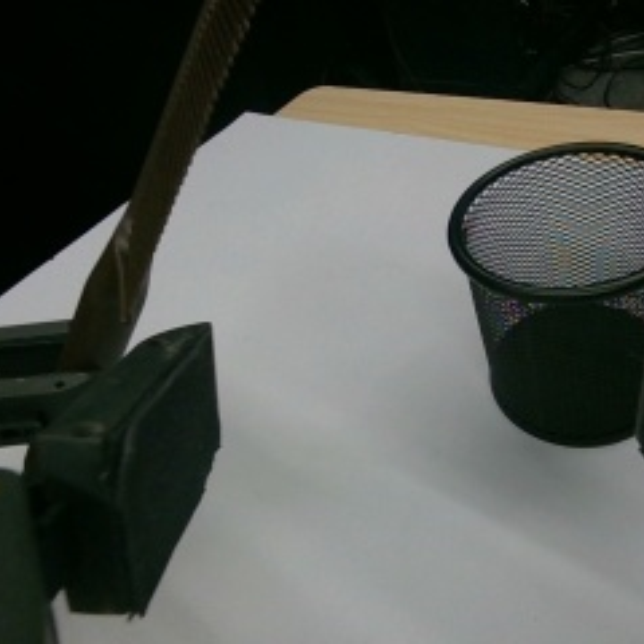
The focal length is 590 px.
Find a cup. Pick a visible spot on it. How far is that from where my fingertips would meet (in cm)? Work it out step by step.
Where the fingertips would meet: at (423, 354), depth ≈ 11.2 cm
Cup: at (578, 224), depth ≈ 25.6 cm
Forward = object depth − fingertip depth = 25.6 − 11.2 = 14.4 cm
Right of the fingertips ≈ 8.0 cm
Down from the fingertips ≈ -4.9 cm
Total distance = √(forward² + right² + down²) = √(14.4² + 8.0² + (-4.9)²) = 17.2 cm
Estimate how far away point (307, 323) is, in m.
0.358
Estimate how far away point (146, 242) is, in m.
0.155
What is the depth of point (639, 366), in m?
0.222
